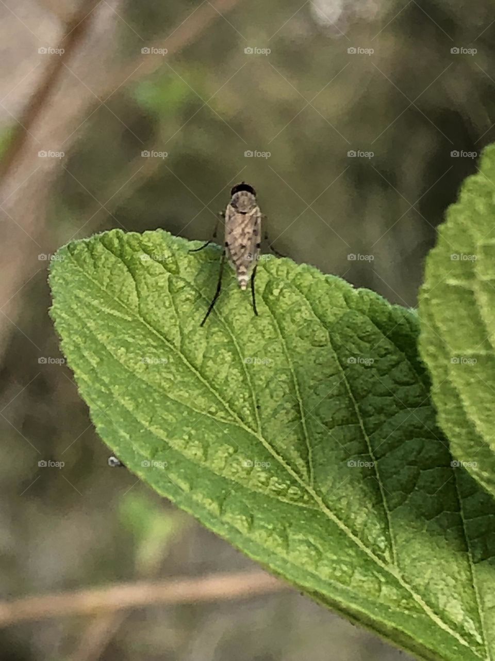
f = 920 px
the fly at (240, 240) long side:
11 mm
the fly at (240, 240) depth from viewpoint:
66 mm
